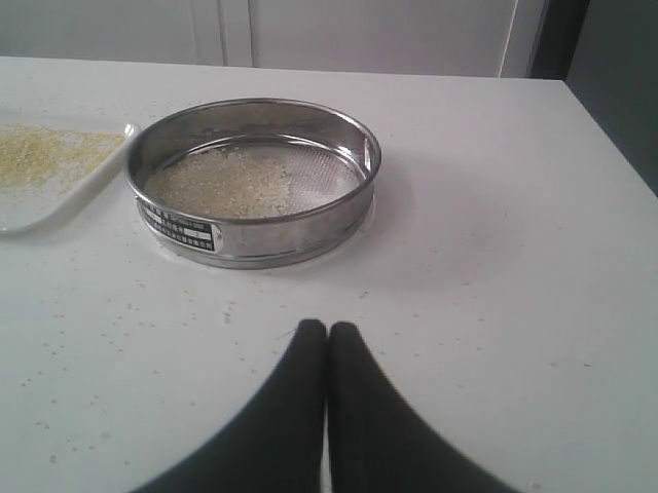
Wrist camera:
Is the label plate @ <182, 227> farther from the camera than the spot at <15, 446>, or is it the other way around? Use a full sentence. Of the label plate @ <182, 227> and the spot at <15, 446>, the more distant from the viewpoint is the label plate @ <182, 227>.
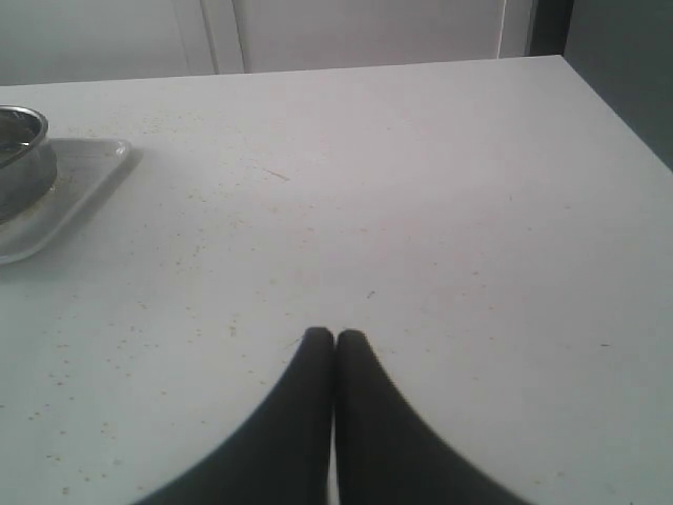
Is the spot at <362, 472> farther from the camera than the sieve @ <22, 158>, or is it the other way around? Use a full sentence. Of the spot at <362, 472> and the sieve @ <22, 158>, the more distant from the viewpoint is the sieve @ <22, 158>.
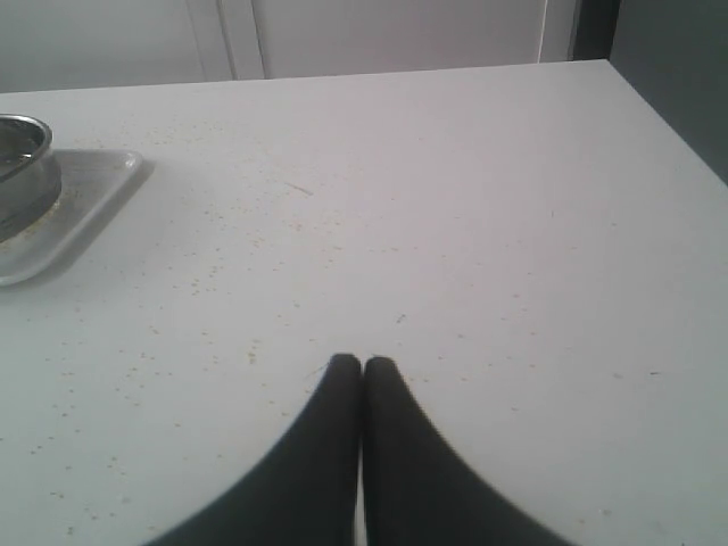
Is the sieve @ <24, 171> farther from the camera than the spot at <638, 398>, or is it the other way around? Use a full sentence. Of the sieve @ <24, 171> and the spot at <638, 398>, the more distant from the viewpoint is the sieve @ <24, 171>.
